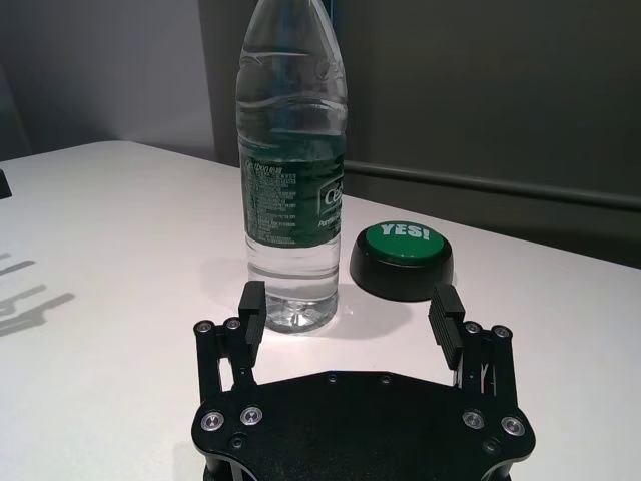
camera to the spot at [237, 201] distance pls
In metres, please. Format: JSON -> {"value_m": 0.486}
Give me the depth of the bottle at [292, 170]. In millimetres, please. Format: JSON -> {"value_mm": 208}
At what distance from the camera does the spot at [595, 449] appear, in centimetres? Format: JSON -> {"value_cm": 20.1}
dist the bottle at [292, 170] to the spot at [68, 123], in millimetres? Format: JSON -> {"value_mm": 798}
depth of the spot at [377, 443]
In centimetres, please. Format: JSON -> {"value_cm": 9.5}
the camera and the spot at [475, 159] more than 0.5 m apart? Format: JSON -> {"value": true}
